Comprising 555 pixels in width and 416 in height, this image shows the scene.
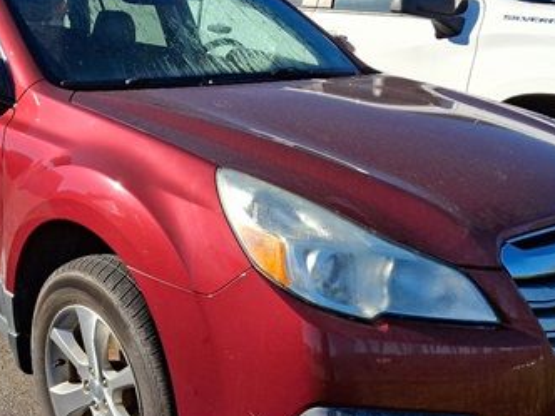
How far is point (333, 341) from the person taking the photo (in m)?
1.80

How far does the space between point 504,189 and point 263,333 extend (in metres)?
0.80

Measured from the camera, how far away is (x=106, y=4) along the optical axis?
10.1ft

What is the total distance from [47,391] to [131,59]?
120 cm

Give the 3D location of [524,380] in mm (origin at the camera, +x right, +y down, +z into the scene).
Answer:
(570, 399, 1937)

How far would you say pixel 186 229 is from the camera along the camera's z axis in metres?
1.99

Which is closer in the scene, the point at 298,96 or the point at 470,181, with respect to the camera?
the point at 470,181

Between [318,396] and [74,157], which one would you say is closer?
[318,396]

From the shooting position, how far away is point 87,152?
2.30 m

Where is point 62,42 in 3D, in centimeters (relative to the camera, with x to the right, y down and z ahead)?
(-76, -59, 282)

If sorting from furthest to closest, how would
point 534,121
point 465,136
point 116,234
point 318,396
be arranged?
point 534,121 > point 465,136 > point 116,234 > point 318,396

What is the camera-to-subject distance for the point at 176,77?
290 centimetres

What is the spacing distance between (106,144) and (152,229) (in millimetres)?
375

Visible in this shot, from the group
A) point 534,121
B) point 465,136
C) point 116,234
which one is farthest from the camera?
point 534,121

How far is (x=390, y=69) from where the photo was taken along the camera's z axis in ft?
16.9

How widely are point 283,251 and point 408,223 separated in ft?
1.04

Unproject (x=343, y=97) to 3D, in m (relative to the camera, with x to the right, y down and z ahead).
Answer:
(0.23, -0.39, 2.88)

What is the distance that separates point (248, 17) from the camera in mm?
3526

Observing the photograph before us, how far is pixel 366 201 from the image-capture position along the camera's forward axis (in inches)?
78.6

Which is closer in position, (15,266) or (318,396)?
(318,396)

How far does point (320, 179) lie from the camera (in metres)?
2.05

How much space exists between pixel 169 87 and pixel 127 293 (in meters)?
0.89

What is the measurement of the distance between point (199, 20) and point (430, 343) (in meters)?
1.96
